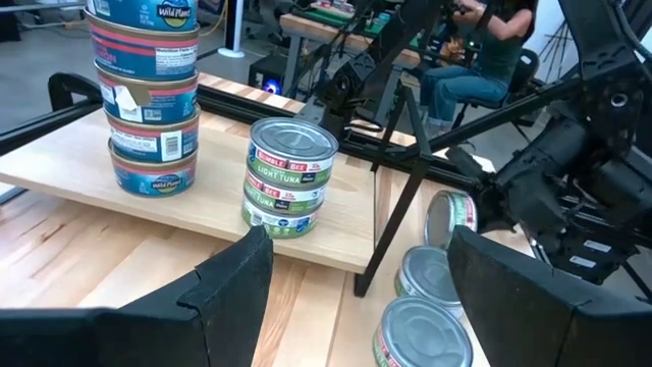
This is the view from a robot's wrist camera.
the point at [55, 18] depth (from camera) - 3.121 m
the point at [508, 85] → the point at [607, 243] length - 1.758 m
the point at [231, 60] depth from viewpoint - 3.508 m
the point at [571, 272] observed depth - 0.665 m
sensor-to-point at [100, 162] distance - 0.365 m
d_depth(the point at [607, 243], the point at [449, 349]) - 0.315 m
